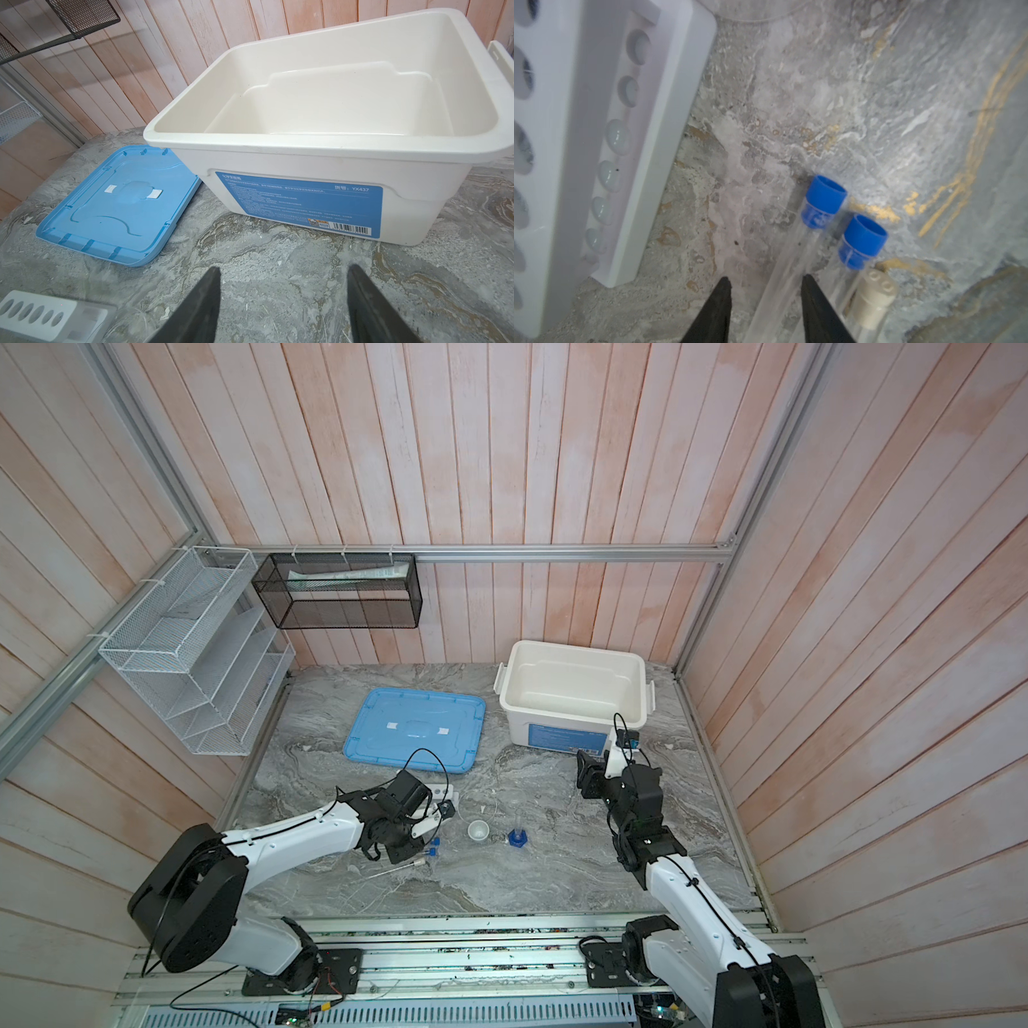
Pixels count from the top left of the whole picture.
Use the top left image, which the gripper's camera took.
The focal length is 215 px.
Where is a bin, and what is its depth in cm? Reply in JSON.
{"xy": [323, 150], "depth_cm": 15.3}
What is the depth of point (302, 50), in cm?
33.9
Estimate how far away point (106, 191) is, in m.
0.477
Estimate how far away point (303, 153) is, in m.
0.163
